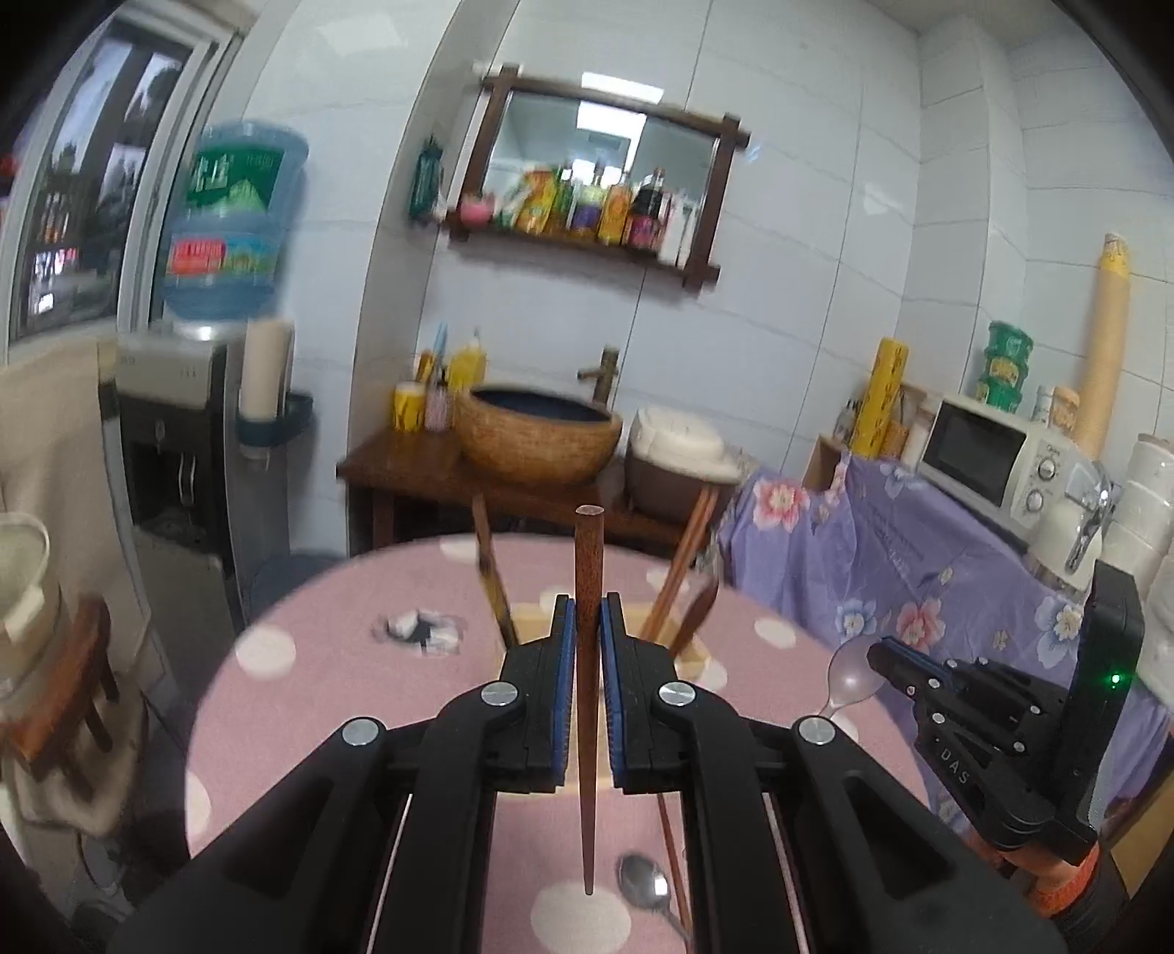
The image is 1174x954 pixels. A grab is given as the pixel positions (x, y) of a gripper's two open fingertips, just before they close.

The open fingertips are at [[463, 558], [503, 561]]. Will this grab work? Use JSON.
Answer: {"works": true}

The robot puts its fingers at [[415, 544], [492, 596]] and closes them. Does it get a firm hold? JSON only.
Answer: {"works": false, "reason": "misses"}

